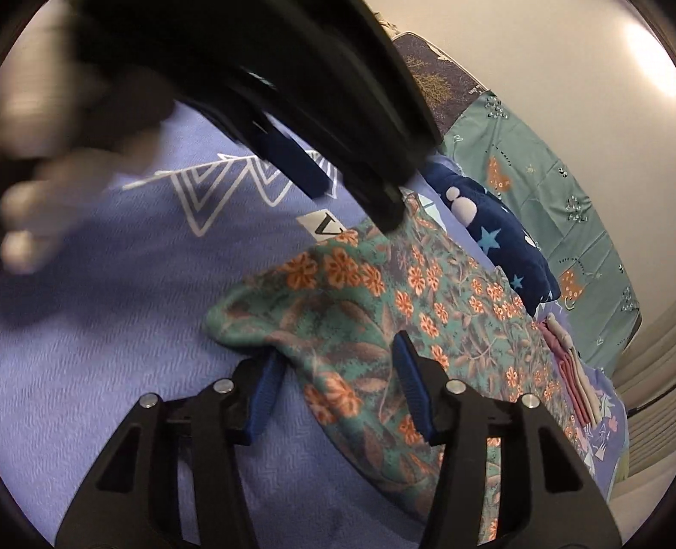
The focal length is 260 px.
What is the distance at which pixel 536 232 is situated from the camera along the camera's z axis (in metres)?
0.83

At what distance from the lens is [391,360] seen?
114 mm

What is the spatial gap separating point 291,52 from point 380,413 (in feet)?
0.40

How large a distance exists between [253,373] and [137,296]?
6.0 centimetres

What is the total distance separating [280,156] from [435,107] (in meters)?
1.11

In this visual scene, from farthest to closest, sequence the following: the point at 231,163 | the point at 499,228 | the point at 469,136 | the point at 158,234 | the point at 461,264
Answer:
the point at 469,136, the point at 499,228, the point at 461,264, the point at 231,163, the point at 158,234

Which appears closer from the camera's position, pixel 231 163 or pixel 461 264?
pixel 231 163

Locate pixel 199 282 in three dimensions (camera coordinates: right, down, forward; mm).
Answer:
(-62, 4, 107)

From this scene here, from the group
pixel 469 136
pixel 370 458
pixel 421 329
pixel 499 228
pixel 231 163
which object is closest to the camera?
pixel 370 458

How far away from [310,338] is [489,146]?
1.12 m

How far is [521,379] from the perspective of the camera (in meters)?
0.18

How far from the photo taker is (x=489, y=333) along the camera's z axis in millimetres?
184

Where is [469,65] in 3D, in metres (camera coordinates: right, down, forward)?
(0.633, -0.998, 0.845)

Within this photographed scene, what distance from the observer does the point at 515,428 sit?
5.5 cm

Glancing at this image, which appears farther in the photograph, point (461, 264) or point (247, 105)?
point (461, 264)

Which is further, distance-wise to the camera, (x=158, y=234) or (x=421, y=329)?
(x=421, y=329)

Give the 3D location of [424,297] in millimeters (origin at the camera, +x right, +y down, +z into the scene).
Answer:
(55, 15, 161)

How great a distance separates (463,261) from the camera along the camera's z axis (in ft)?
0.76

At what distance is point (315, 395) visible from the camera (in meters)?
0.10

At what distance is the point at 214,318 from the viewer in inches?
3.68

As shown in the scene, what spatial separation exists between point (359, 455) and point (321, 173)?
5.71 inches

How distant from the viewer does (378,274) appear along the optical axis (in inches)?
5.46

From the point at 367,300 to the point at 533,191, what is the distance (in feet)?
3.59
